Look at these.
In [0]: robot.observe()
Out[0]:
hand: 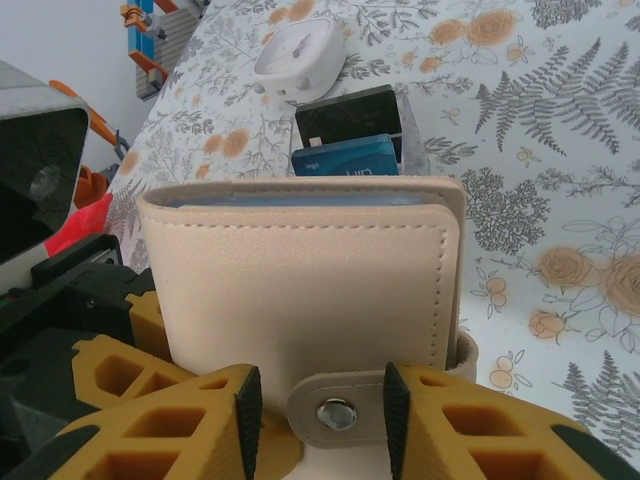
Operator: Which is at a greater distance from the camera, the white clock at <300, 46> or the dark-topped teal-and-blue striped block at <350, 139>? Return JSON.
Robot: {"answer": "white clock"}
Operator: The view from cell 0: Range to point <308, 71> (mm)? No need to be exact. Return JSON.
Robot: {"answer_mm": 391}
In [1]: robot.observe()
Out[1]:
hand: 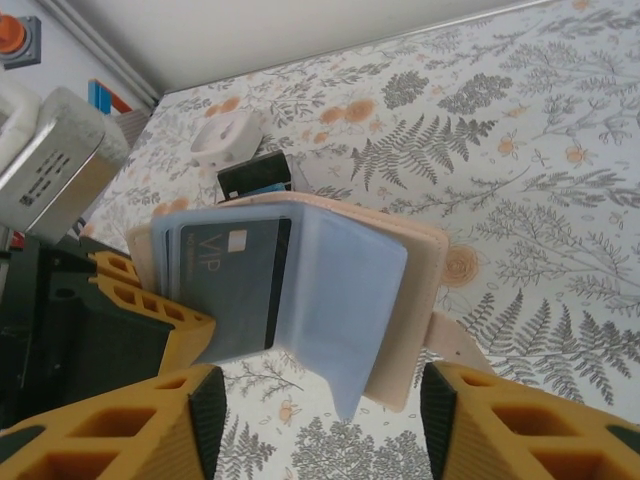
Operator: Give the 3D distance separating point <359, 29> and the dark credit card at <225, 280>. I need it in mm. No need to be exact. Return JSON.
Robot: {"answer_mm": 552}
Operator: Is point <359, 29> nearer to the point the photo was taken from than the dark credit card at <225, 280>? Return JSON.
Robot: {"answer": false}
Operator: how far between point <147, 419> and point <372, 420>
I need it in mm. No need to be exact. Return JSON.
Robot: {"answer_mm": 268}
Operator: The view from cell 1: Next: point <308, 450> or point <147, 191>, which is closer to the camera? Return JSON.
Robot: {"answer": "point <308, 450>"}
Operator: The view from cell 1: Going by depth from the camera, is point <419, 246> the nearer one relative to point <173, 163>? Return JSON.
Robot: {"answer": true}
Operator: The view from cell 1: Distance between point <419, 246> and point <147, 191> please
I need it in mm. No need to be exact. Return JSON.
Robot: {"answer_mm": 578}
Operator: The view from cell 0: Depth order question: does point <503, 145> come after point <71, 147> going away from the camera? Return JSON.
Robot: {"answer": true}
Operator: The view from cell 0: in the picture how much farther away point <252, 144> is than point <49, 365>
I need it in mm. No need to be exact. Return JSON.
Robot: {"answer_mm": 361}
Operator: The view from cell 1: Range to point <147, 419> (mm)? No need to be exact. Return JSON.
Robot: {"answer_mm": 71}
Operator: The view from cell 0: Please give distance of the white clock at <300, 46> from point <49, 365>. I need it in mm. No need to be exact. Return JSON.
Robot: {"answer_mm": 410}
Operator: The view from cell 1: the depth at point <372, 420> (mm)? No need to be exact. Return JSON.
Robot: {"answer_mm": 305}
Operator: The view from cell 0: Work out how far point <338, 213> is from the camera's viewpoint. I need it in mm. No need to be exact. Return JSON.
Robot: {"answer_mm": 77}
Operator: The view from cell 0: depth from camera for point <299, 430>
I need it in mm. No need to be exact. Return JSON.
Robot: {"answer_mm": 99}
